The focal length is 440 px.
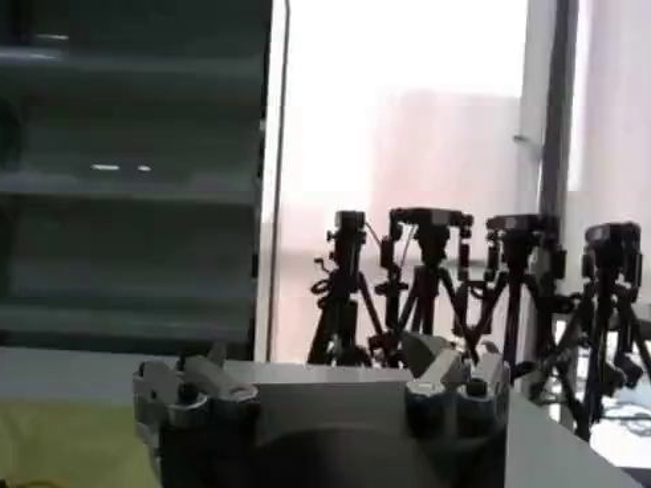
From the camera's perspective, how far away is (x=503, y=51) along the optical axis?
1.745 m

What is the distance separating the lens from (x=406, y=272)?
4.655 ft

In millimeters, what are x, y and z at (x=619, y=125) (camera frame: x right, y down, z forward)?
(1169, -471, 1789)

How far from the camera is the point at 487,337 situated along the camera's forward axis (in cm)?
149.1

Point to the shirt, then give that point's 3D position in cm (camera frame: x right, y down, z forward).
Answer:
(11, 444), at (-27.9, 17.8, 37.2)

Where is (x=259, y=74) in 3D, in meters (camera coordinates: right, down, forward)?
(-0.180, -0.456, 1.188)

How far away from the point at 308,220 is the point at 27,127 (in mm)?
1037

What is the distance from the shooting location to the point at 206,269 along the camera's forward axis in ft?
4.897

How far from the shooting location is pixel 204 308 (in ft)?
4.460

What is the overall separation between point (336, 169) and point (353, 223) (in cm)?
52.9

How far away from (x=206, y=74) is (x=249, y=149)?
38.3 centimetres

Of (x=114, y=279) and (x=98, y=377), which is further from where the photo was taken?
(x=114, y=279)

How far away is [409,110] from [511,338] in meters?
0.915

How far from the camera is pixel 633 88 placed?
179.0 centimetres

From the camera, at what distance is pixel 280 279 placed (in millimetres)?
1618

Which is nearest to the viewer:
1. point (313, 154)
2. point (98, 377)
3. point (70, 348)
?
point (98, 377)

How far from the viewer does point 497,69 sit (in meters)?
1.746

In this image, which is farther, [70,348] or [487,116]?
[487,116]
